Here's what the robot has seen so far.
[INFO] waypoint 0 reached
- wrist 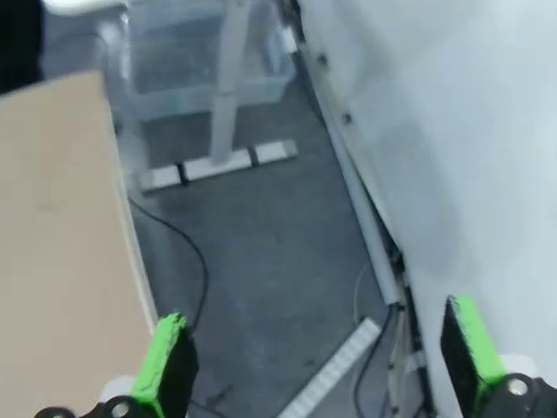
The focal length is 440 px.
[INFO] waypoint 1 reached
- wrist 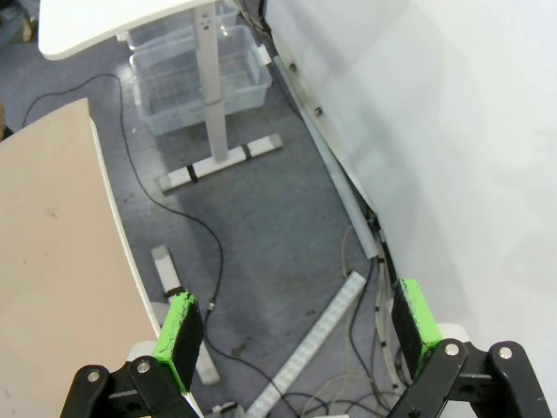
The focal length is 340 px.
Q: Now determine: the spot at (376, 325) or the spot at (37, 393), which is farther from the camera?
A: The spot at (376, 325)
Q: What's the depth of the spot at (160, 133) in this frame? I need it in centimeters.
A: 128.1 centimeters
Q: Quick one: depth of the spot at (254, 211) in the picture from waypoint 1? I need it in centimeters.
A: 126.5 centimeters
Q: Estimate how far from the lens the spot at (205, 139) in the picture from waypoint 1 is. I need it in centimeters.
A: 133.4 centimeters
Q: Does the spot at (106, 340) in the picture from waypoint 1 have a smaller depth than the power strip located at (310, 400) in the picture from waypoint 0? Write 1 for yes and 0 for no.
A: 1
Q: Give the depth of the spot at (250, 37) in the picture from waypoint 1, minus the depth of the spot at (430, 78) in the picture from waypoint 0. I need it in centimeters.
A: 38.3 centimeters
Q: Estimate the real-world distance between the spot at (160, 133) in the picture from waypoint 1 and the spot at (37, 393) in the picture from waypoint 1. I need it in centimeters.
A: 114.7 centimeters
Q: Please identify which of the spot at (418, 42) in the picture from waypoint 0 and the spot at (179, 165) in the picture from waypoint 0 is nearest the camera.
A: The spot at (418, 42) in the picture from waypoint 0
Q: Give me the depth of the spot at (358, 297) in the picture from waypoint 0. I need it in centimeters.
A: 129.8 centimeters
